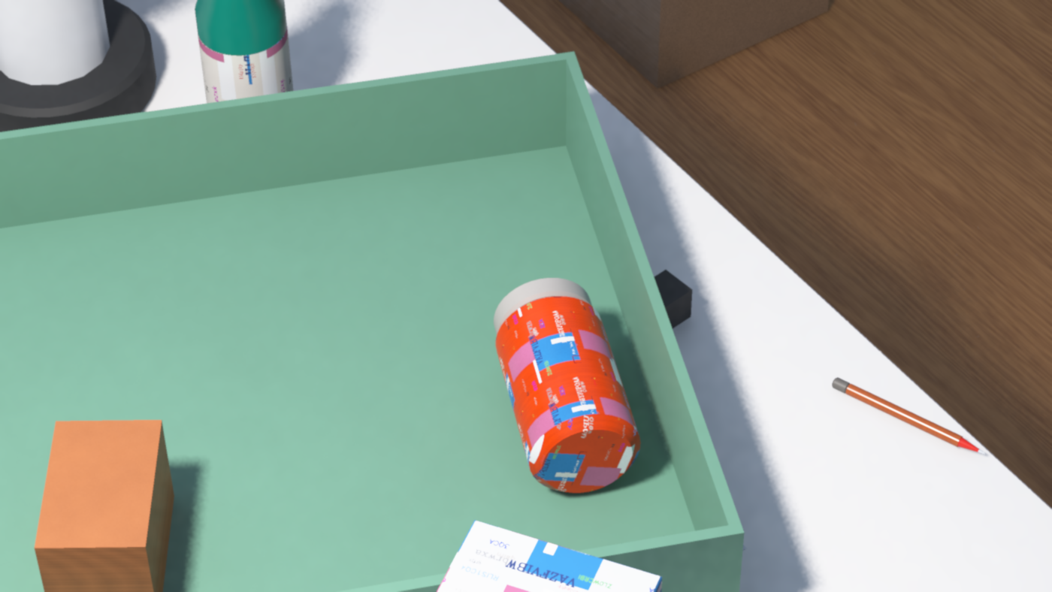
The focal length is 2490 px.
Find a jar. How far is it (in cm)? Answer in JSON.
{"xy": [564, 387], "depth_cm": 137.3}
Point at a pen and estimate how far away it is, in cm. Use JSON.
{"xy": [903, 415], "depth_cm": 143.7}
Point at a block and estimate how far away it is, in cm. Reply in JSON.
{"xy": [105, 508], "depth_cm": 131.3}
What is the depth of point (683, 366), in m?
1.371
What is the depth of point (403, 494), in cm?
140.1
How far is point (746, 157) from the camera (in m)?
2.544
